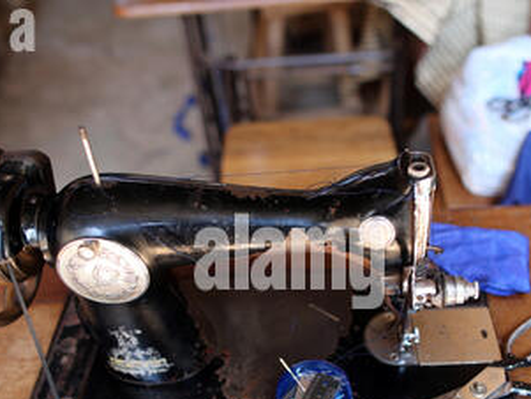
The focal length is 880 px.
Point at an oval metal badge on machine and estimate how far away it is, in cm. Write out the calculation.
Pixel: (103, 271)
Edge pixels: (57, 258), (149, 285)
Size in the image = √((149 - 57)² + (285 - 258)²) = 96 px
Physical size ≈ 7.1 cm
Distance from the camera = focal length · physical size / size in the image = 880 · 7.1 / 96 = 65.1 cm
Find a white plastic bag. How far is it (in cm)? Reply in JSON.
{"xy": [486, 124], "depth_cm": 101.7}
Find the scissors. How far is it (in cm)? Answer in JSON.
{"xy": [491, 391], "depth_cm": 67.2}
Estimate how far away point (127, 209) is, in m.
0.648
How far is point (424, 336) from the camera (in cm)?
73.9
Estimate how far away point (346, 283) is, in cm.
78.4
